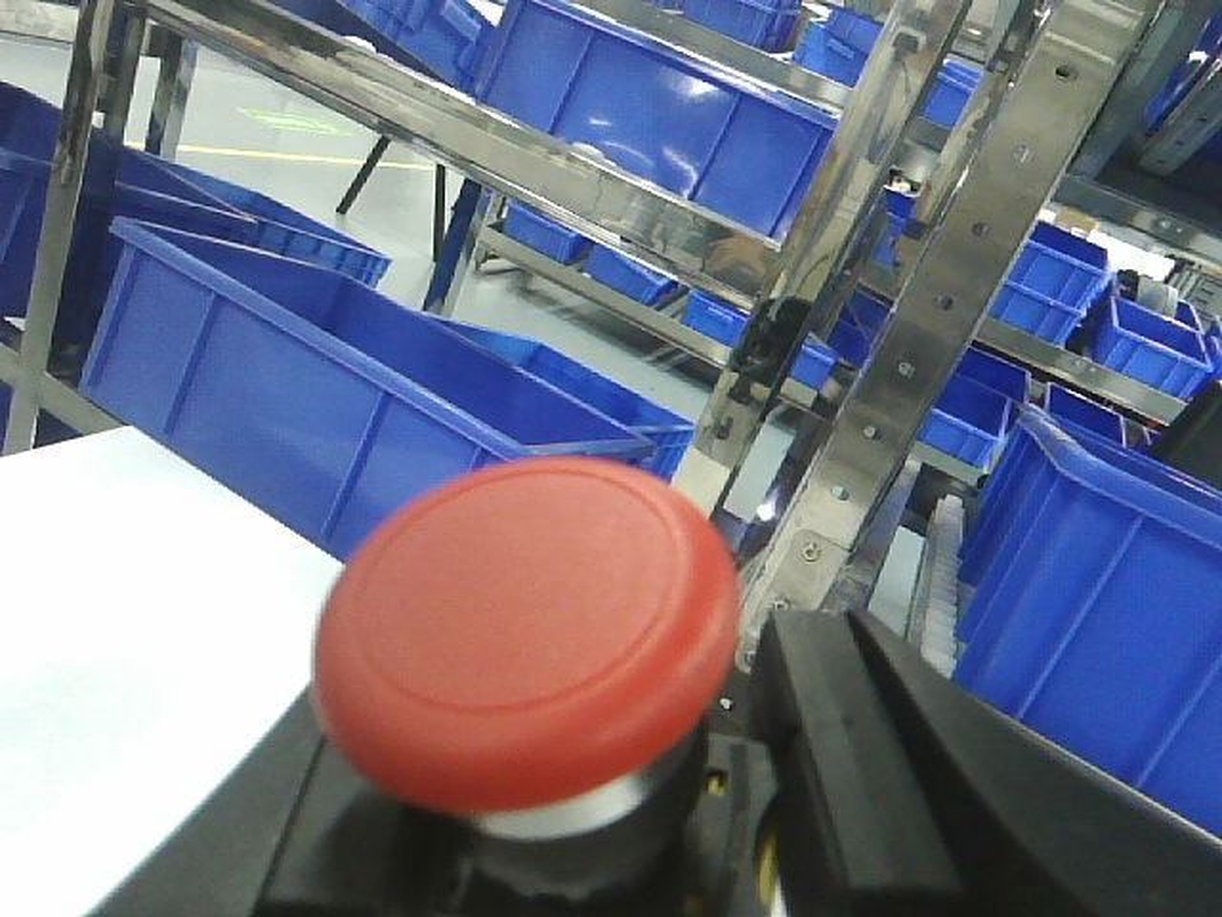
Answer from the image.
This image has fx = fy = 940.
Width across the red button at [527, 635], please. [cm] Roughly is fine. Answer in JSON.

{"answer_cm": 4}

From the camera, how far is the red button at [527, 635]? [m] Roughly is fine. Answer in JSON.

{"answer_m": 0.08}

